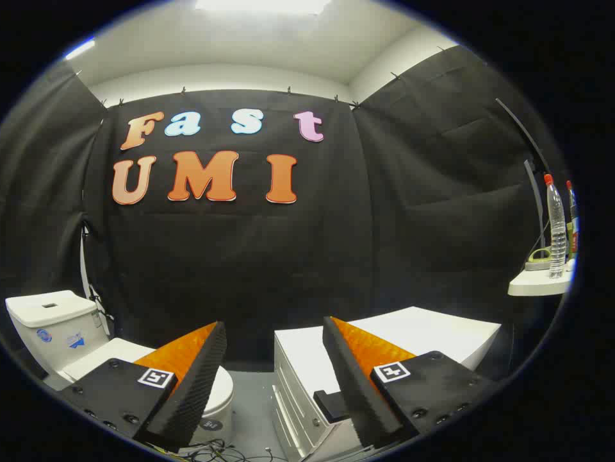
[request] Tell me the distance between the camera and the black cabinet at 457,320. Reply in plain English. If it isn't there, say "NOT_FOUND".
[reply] NOT_FOUND
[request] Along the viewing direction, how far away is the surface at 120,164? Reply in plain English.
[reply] About 96.1 centimeters.
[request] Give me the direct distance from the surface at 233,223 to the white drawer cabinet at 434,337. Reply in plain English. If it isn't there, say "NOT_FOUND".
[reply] Best guess: 111.9 centimeters.
